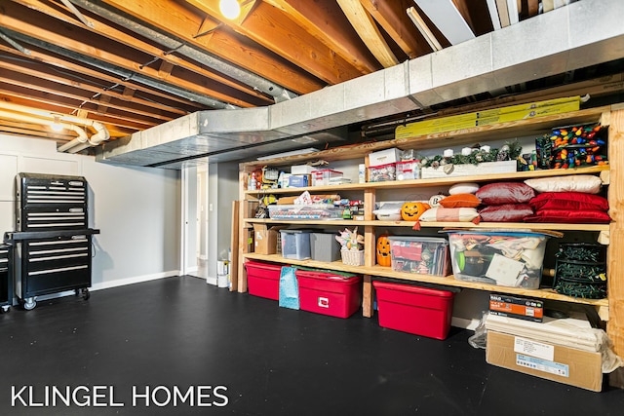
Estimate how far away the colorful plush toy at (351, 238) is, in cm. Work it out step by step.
Edge pixels: (335, 238), (364, 238)
True span ≈ 31.9 cm
Span in the image = 364 − 335 = 29 px
Focal length ≈ 310 px
Distance from the camera = focal length × true span ÷ span in the image = 310 × 31.9 ÷ 29 = 341.0 cm
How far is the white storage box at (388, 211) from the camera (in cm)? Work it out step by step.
Edge pixels: (372, 211), (400, 211)
True span ≈ 28.3 cm
Span in the image = 400 − 372 = 28 px
Distance from the camera = focal length × true span ÷ span in the image = 310 × 28.3 ÷ 28 = 313.3 cm
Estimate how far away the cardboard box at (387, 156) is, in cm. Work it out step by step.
Edge pixels: (368, 158), (402, 152)
True span ≈ 35.3 cm
Span in the image = √((402 − 368)² + (158 − 152)²) = 35 px
Distance from the camera = focal length × true span ÷ span in the image = 310 × 35.3 ÷ 35 = 312.7 cm
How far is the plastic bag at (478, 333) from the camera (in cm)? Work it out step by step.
Edge pixels: (483, 310), (480, 349)
True span ≈ 33.5 cm
Span in the image = √((483 − 480)² + (349 − 310)²) = 39 px
Distance from the camera = focal length × true span ÷ span in the image = 310 × 33.5 ÷ 39 = 266.3 cm
